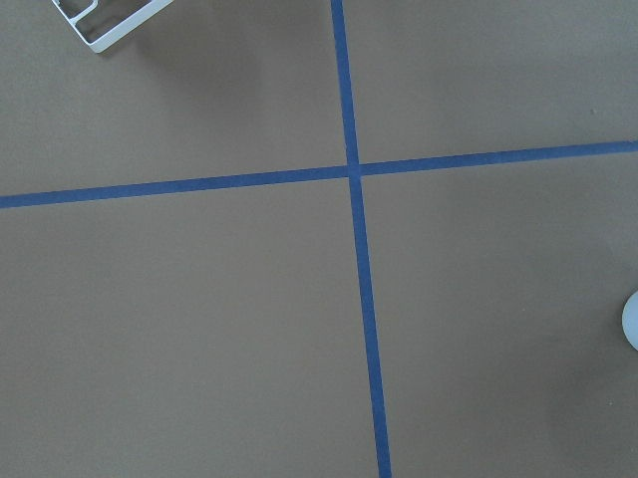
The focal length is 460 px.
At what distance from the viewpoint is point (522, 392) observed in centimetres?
37.2

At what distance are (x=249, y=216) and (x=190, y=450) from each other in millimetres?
191

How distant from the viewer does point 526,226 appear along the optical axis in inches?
15.02

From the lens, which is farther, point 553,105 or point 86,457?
point 553,105

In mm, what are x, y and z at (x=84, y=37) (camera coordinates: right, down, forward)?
(-194, -169, 382)

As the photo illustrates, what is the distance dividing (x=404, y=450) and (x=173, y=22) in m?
0.400

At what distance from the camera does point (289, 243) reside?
37.8 cm

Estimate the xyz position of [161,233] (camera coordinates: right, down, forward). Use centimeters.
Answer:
(-12.8, -0.7, 37.7)

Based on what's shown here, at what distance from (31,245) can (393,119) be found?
1.027 ft

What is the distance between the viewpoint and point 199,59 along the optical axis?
0.388 m

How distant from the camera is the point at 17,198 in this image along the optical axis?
0.377m

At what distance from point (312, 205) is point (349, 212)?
0.101 ft

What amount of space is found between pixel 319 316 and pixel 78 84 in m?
0.278

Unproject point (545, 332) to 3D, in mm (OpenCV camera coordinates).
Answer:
(183, 73, 375)

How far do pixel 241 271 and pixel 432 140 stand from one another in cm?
19.0

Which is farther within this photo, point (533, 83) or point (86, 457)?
point (533, 83)

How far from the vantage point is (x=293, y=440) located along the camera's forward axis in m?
0.366

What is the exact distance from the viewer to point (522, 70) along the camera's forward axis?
0.391m

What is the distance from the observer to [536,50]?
39.2cm

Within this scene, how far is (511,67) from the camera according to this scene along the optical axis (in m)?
0.391
